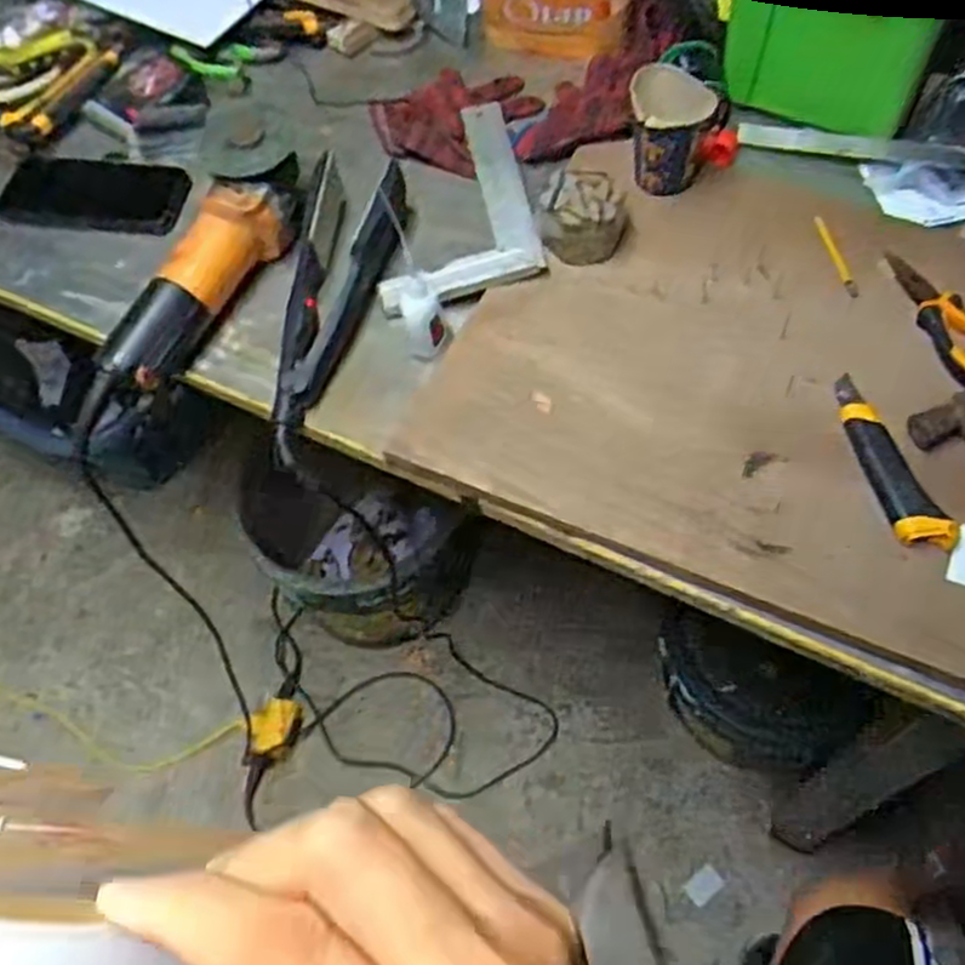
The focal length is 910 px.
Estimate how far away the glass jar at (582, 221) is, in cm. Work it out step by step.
Opposite edges: (570, 165), (570, 265)
Real size across the line of sight ~ 8.9 cm
Size in the image = 265 - 165 = 100 px
Depth = focal length * real size / size in the image = 910 * 8.9 / 100 = 81.0 cm
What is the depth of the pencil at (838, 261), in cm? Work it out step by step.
Opposite edges: (816, 216), (855, 297)
Real size across the line of sight ~ 8.1 cm
Size in the image = sqrt((855 - 816)**2 + (297 - 216)**2) = 90 px
Depth = focal length * real size / size in the image = 910 * 8.1 / 90 = 81.9 cm
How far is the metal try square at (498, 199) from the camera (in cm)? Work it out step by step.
Opposite edges: (464, 108), (515, 282)
Real size across the line of sight ~ 17.0 cm
Size in the image = sqrt((515 - 464)**2 + (282 - 108)**2) = 181 px
Depth = focal length * real size / size in the image = 910 * 17.0 / 181 = 85.5 cm
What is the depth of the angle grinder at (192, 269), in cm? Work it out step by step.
Opposite edges: (255, 105), (87, 457)
Real size across the line of sight ~ 33.3 cm
Size in the image = sqrt((255 - 87)**2 + (457 - 105)**2) = 390 px
Depth = focal length * real size / size in the image = 910 * 33.3 / 390 = 77.7 cm
